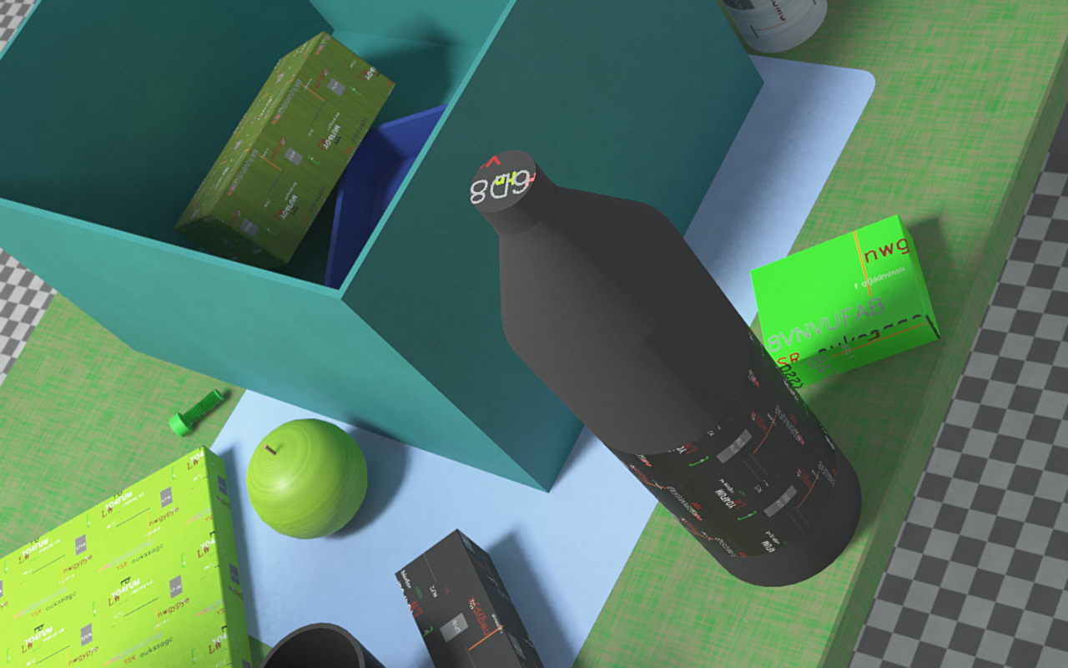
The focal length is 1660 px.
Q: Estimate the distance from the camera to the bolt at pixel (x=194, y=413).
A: About 113.5 centimeters.
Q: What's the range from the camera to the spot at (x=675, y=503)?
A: About 80.0 centimeters.
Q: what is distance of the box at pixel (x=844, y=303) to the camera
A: About 90.3 centimeters.
